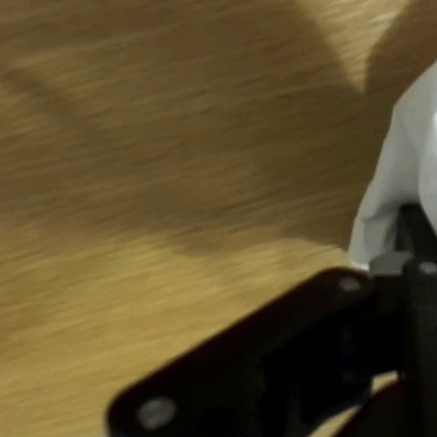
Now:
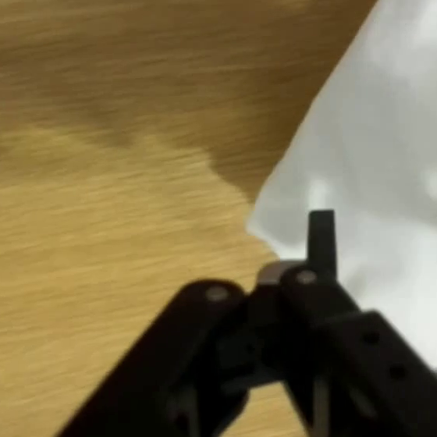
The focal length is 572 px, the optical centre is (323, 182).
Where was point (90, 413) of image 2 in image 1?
on the gripper
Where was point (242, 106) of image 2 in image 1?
[311, 135]
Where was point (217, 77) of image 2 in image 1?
[277, 103]
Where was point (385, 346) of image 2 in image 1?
on the gripper
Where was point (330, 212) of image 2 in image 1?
moved
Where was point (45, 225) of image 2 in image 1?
[95, 297]
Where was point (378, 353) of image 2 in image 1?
on the gripper
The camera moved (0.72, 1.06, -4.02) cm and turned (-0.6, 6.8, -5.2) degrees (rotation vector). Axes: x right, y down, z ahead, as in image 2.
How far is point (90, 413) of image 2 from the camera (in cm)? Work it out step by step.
Same point in image 1: it moves with the camera, so can't triangulate
Depth ~ 8.5 cm
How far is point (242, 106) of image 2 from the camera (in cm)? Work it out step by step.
Same point in image 1: (311, 135)
Lens distortion: small
With the camera's turn undone = (311, 135) rotated by (0.6, -6.8, 5.2) degrees = (247, 125)
Shift in y = 125 - 106 = 19 px
Pixels from centre = 125 - 182 = -57 px
Depth = (focal length * move down - pixels from centre * move ahead) / shift = (572 * 1.06 - (-57) * (-4.02)) / 19 = (606.32 - 229.14) / 19 = 377.18 / 19 = 19.9 cm
